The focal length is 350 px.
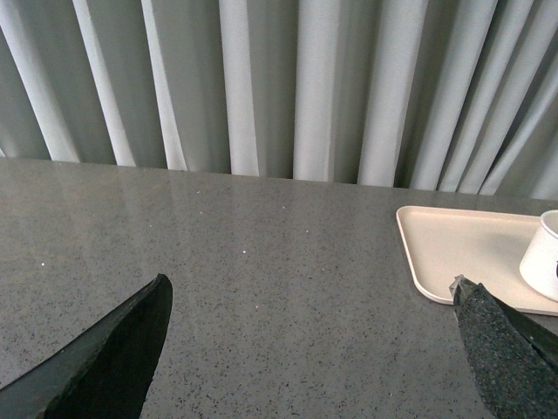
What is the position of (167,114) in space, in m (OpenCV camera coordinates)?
(-0.206, -0.186, 0.646)

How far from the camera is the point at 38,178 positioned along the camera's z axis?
27.50 inches

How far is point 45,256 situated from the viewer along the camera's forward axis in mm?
484

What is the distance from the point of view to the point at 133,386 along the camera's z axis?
0.263 feet

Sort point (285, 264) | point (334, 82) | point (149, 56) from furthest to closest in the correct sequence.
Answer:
1. point (149, 56)
2. point (334, 82)
3. point (285, 264)

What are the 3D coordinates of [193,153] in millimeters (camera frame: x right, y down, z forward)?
(-173, -125, 705)

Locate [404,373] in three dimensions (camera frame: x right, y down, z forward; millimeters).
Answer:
(122, 154, 336)

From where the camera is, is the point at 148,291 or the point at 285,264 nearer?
the point at 148,291

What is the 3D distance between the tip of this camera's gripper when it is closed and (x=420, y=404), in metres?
0.282

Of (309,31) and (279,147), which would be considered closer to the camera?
(309,31)

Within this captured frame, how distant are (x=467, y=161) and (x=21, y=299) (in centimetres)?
72.4

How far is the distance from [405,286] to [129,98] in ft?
1.939

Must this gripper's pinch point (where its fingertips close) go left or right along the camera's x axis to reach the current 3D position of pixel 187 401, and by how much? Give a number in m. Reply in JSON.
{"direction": "left", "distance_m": 0.090}

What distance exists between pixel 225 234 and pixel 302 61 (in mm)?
314

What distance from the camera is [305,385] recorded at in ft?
1.062

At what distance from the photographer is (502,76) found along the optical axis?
0.543 metres

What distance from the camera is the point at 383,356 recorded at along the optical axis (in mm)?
352

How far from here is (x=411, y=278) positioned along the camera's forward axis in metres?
0.453

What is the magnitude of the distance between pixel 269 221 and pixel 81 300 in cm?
28.6

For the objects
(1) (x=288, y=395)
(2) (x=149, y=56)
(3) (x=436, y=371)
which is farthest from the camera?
(2) (x=149, y=56)

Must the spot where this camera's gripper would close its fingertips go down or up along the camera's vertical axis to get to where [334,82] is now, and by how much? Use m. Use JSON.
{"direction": "up", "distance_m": 0.243}

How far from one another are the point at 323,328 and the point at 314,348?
29 mm

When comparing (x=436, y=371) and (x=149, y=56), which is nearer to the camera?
(x=436, y=371)

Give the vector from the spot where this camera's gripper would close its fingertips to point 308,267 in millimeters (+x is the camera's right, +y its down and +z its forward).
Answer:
(31, 50, 368)

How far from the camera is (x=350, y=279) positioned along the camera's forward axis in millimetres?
450

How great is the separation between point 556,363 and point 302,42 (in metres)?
0.585

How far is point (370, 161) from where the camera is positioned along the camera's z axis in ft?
2.193
